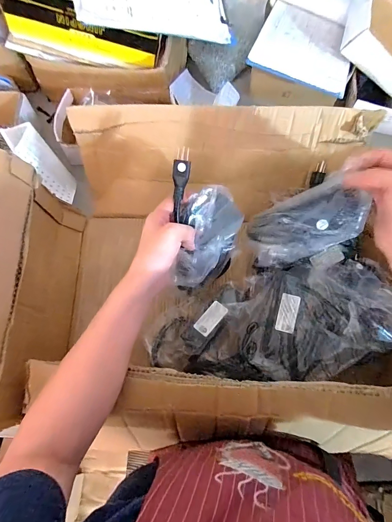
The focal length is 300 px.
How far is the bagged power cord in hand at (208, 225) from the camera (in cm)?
40.2
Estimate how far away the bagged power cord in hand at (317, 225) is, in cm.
46.6
